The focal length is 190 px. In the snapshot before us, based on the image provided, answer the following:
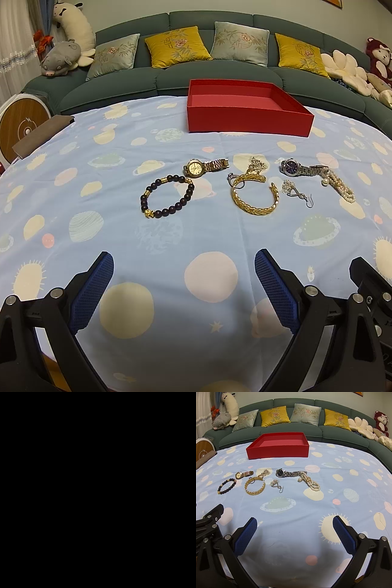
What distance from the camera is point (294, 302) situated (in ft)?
0.207

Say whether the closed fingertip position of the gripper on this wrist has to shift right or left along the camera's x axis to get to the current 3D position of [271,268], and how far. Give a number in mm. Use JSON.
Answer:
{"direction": "right", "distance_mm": 49}

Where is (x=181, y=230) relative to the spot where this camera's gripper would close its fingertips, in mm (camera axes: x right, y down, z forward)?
(-7, -4, 57)

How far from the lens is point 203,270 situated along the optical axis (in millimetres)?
156

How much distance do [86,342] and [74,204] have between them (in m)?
0.176

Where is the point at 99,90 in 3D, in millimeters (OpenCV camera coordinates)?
(-575, -647, 892)

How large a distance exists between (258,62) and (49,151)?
1348mm

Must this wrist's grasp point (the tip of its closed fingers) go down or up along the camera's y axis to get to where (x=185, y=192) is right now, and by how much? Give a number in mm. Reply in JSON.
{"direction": "up", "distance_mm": 44}

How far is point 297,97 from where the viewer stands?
0.841m

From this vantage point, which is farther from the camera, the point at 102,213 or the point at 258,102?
the point at 258,102

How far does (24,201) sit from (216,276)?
1.088 feet

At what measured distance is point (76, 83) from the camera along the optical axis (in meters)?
1.013

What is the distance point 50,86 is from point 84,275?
1446 millimetres

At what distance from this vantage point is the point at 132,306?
0.133 metres

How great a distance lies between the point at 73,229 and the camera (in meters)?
0.187

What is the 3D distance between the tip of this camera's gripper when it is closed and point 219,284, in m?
0.049

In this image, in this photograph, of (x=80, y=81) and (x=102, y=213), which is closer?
(x=102, y=213)

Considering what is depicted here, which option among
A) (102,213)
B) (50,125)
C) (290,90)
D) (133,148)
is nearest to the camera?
(102,213)

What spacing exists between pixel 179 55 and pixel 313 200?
1286 mm

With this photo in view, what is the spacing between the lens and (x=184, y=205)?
209 millimetres

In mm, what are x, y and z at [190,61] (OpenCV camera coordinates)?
(-24, -931, 1044)

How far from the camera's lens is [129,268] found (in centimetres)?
15.7

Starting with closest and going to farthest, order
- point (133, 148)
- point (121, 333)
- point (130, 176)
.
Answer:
1. point (121, 333)
2. point (130, 176)
3. point (133, 148)

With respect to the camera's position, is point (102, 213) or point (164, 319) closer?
point (164, 319)

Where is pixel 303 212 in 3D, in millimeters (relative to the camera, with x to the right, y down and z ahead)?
(126, 18, 193)

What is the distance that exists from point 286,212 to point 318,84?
1.132 metres

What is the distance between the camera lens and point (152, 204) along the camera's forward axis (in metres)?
0.210
